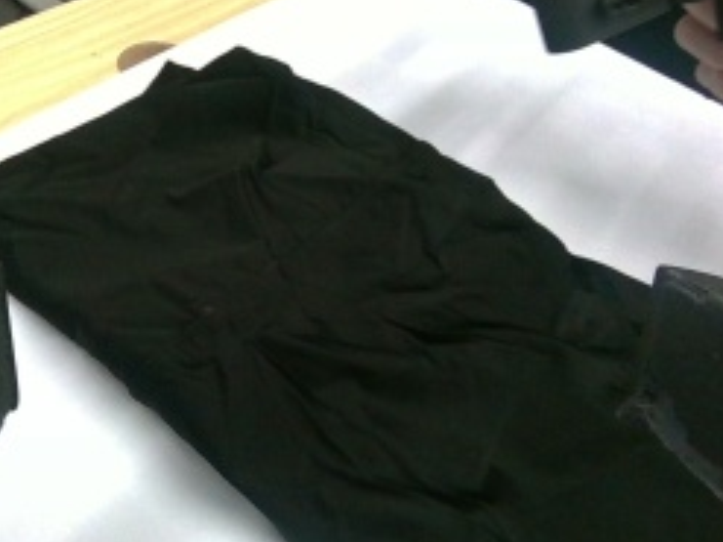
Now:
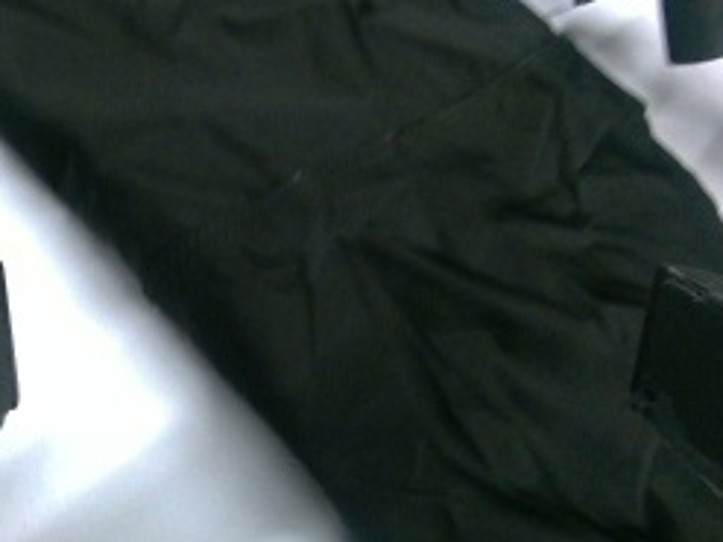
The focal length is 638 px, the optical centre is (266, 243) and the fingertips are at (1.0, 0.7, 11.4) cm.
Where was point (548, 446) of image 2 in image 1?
[402, 447]
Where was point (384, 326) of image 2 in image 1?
[274, 390]
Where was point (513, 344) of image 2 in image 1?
[370, 384]
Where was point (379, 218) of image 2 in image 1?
[271, 320]
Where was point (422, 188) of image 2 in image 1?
[299, 293]
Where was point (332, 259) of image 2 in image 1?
[239, 355]
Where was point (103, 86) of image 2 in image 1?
[94, 268]
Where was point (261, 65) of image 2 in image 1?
[195, 225]
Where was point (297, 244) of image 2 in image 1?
[211, 352]
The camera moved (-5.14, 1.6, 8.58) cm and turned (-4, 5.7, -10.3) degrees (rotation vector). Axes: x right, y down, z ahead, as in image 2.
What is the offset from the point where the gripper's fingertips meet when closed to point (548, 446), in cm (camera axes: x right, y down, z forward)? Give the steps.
Match in image 1: (402, 447)
Lens distortion: small
Without the rotation = (402, 447) rotated by (4, -5.7, 10.3) degrees = (302, 411)
Disparity in x = 302 - 548 = -246 px
Pixels from centre = 302 - 266 = 36 px
Depth = (focal length * move right - pixels from centre * move ahead) / disparity = (638 * (-5.14) - 36 * 8.58) / (-246) = (-3279.32 - 308.88) / (-246) = -3588.2 / (-246) = 14.6 cm
Right of the camera = (x - centre x) * depth / focal length = (548 - 266) * 14.6 / 638 = 6.5 cm
Down from the camera = (y - centre y) * depth / focal length = (446 - 243) * 14.6 / 638 = 4.6 cm
From the fingertips = (right, down, depth) - fingertips = (6.5, 4.6, 14.6) - (1.0, 0.7, 11.4) = (5.5, 3.9, 3.2) cm
Between the fingers? no
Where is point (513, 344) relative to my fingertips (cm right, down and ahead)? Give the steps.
Match in image 1: (370, 384)
Lens distortion: small
Without the rotation = (370, 384) rotated by (4, -5.7, 10.3) degrees = (283, 347)
Disparity in x = 283 - 513 = -230 px
Pixels from centre = 283 - 266 = 17 px
Depth = (focal length * move right - pixels from centre * move ahead) / disparity = (638 * (-5.14) - 17 * 8.58) / (-230) = (-3279.32 - 145.86) / (-230) = -3425.18 / (-230) = 14.9 cm
Right of the camera = (x - centre x) * depth / focal length = (513 - 266) * 14.9 / 638 = 5.8 cm
Down from the camera = (y - centre y) * depth / focal length = (344 - 243) * 14.9 / 638 = 2.4 cm
From the fingertips = (right, down, depth) - fingertips = (5.8, 2.4, 14.9) - (1.0, 0.7, 11.4) = (4.8, 1.7, 3.5) cm
Between the fingers? no
